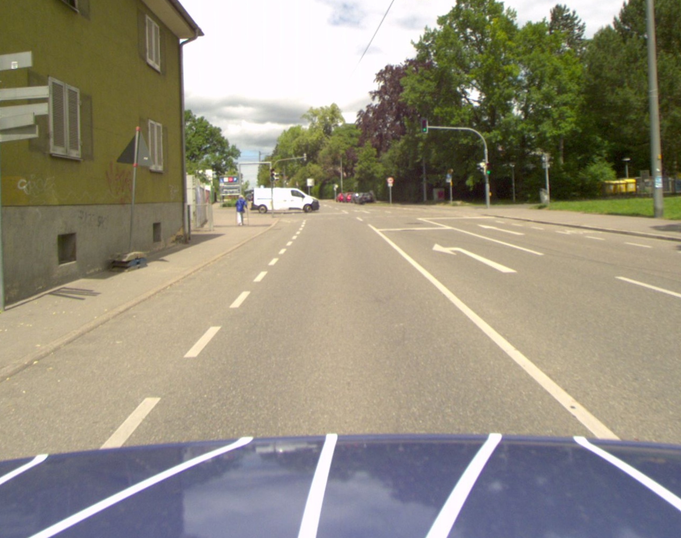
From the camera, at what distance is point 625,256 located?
37.4ft

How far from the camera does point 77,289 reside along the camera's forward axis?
28.4 feet

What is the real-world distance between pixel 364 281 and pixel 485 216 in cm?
2033

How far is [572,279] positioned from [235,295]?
5.90 m

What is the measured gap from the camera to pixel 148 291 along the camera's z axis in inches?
345

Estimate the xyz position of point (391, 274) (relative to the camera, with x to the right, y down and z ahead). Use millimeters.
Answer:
(992, 71, 9719)

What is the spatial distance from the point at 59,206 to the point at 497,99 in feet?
120

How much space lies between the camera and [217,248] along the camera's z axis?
1488cm

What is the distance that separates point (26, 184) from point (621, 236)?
632 inches

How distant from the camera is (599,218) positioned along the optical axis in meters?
21.1

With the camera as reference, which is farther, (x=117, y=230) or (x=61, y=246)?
(x=117, y=230)

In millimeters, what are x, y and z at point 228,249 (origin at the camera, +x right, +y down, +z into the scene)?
(-3400, -628, 14657)

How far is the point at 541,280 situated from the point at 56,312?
780cm

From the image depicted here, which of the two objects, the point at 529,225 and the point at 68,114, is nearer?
the point at 68,114

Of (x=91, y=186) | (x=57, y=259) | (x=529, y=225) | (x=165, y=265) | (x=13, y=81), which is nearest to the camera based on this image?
(x=13, y=81)

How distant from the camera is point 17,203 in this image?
7.05 m

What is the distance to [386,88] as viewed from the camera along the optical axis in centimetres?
6624

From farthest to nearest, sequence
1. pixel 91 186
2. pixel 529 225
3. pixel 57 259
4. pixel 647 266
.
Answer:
pixel 529 225
pixel 647 266
pixel 91 186
pixel 57 259

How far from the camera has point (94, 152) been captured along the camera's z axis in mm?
9251

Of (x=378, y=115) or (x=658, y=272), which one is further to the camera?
(x=378, y=115)

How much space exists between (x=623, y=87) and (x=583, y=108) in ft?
11.9

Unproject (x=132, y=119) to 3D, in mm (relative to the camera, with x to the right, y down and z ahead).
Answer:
(-4903, -3490, 10874)

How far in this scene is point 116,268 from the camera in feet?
32.3
